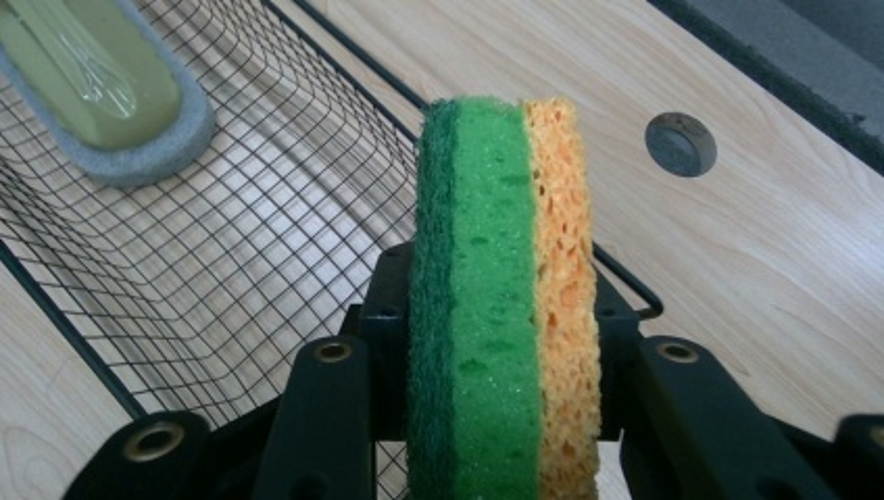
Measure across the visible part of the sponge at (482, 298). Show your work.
Real size ≈ 2.7 cm
Endpoints: (411, 298), (593, 298)
Size in pixels = 593 - 411 = 182 px
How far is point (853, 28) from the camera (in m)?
1.179
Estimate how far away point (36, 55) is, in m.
0.230
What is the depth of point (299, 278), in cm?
24.7
